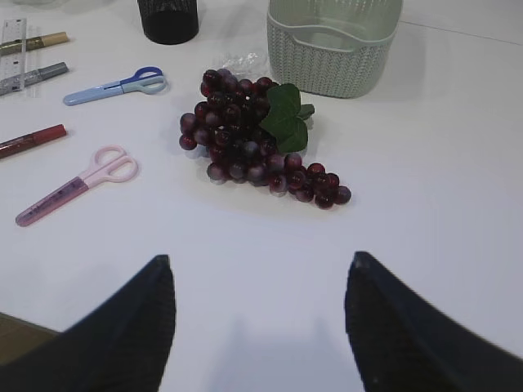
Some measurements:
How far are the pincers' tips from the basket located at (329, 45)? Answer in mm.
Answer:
Around 388 mm.
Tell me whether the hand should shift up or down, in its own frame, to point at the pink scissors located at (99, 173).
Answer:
Down.
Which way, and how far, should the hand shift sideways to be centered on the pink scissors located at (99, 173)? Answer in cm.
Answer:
Left: 15.9 cm.
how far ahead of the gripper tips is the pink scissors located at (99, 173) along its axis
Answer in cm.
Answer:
Around 28.4 cm.
